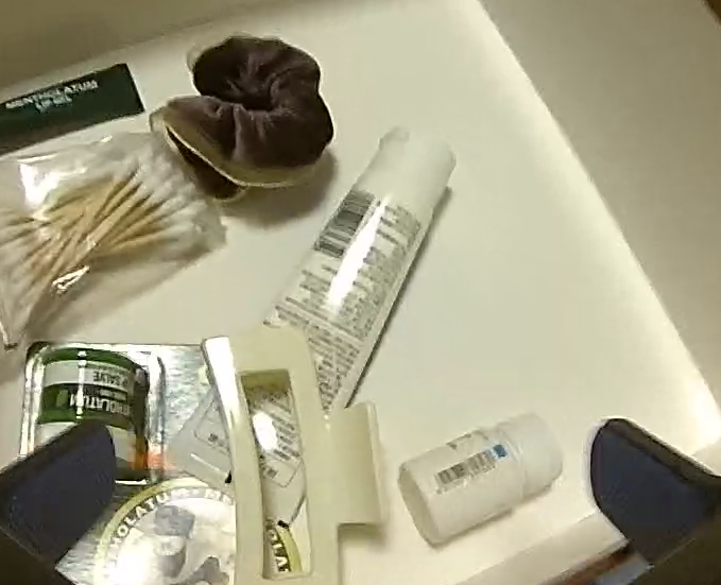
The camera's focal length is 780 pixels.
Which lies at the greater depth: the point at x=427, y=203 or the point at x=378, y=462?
point at x=427, y=203
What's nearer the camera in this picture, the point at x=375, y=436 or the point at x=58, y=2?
point at x=375, y=436
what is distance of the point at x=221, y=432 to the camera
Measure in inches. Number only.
9.8
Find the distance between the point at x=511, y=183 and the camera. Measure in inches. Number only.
12.0
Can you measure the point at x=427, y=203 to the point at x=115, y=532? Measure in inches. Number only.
6.0
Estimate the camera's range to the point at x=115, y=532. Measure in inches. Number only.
9.3
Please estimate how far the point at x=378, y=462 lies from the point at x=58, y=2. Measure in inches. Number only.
7.8
